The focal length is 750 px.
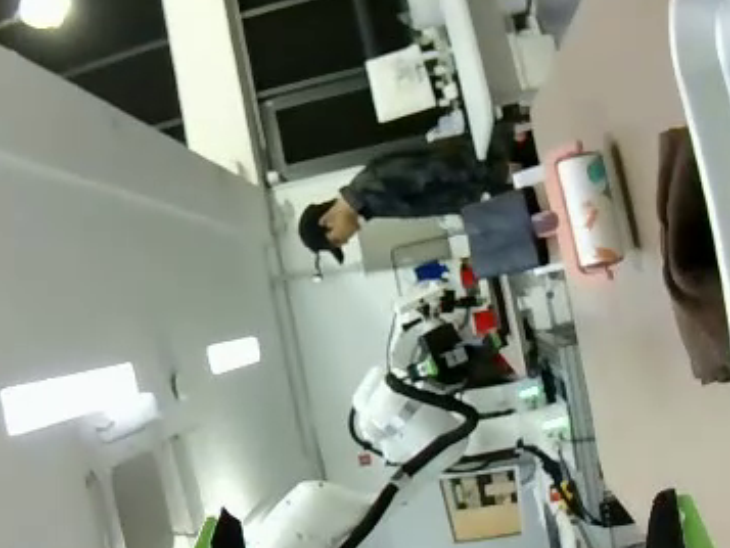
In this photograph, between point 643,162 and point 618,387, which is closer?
point 643,162

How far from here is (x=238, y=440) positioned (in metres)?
4.528

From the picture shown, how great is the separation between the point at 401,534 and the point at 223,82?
4.129 m

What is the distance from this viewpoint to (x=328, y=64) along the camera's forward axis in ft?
20.872

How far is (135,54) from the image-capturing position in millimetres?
6048

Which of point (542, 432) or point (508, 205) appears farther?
point (542, 432)

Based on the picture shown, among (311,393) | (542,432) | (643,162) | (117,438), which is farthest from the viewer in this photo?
(311,393)

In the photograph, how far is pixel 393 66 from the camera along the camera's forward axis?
5098 mm

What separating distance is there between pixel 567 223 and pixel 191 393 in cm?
356.9

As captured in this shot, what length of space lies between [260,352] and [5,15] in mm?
3609

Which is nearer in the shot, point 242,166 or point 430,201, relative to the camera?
point 430,201

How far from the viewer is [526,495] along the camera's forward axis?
10.511ft

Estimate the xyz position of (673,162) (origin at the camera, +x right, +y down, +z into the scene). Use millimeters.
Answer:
(211, -76, 477)

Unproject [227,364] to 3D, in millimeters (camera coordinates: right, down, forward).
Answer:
(-869, 579, 4673)

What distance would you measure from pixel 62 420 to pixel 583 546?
2.012 meters

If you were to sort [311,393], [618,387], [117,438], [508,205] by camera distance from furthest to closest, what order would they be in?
[311,393] → [117,438] → [618,387] → [508,205]

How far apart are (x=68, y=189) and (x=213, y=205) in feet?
6.570

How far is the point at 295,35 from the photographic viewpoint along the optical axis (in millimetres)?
6372

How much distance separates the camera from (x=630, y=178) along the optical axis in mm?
650

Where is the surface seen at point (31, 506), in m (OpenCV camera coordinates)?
(-1.184, 0.831, 2.397)

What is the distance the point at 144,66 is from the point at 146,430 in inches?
149.98

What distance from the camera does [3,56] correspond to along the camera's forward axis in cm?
278.7

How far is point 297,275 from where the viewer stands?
20.606ft
